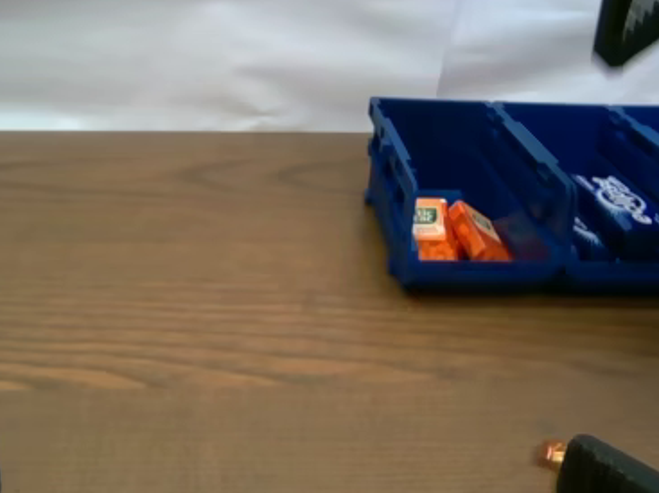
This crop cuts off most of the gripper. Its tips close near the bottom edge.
Say whether the arm needs to shift left or right to align with the blue tray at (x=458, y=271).
Answer: Right
Straight-line distance, gripper fingertips to the blue-wrapped candy?
Answer: 40.4 cm
What's the along-axis gap between the gripper tips and the blue tray?
Answer: 26.1 cm
